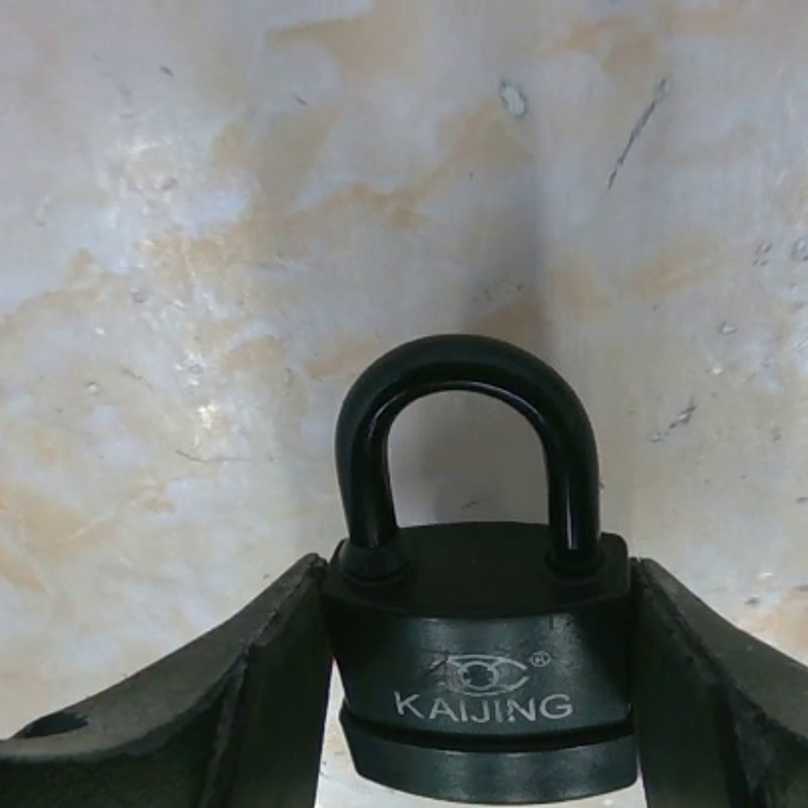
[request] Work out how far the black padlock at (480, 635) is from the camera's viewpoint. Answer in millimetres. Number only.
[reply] 121
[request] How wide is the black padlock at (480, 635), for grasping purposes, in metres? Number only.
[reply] 0.051
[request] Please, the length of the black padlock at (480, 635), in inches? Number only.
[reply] 3.0
